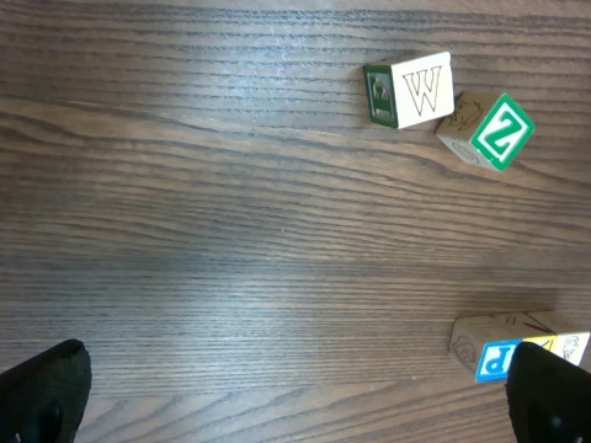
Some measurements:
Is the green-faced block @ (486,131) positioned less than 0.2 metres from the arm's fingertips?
yep
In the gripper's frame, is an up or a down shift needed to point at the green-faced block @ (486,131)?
up
